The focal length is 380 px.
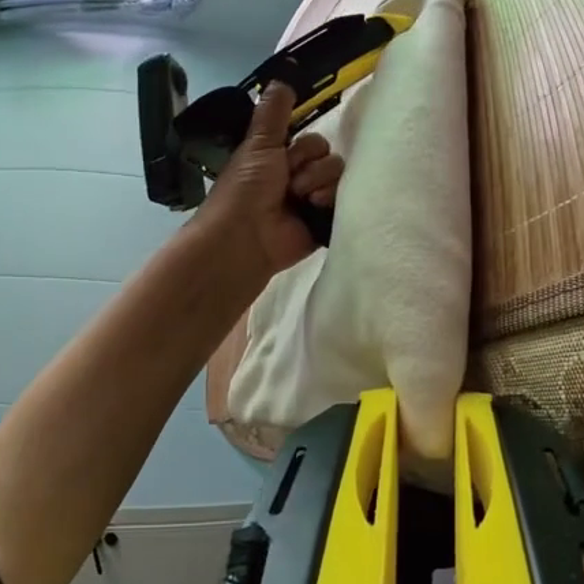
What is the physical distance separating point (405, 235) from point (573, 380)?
90mm

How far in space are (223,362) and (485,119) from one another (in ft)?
2.652

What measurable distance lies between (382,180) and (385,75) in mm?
87

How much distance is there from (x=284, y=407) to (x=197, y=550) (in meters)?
1.578

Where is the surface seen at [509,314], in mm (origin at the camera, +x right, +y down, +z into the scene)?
(89, 6, 141)

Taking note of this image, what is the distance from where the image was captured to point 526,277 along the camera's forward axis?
0.453 feet

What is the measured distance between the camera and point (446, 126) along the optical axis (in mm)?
178

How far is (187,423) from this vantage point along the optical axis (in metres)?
1.652

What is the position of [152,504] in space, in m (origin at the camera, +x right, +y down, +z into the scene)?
(-0.676, 0.853, 1.496)

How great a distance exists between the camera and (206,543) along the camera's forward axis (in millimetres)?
1471

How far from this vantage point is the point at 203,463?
160.9 cm

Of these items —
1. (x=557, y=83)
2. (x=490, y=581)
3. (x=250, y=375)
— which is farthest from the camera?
(x=250, y=375)

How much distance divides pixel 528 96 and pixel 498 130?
25 millimetres

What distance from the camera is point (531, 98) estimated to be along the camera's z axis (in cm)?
16.0

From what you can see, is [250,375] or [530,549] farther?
[250,375]

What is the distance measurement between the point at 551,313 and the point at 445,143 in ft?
0.324

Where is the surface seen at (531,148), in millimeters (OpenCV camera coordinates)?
(103, -75, 153)

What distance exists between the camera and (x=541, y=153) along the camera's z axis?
0.146m

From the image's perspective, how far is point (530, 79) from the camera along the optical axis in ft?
0.539

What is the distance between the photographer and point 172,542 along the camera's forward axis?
4.728ft

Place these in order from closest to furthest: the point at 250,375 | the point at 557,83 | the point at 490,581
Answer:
the point at 490,581, the point at 557,83, the point at 250,375
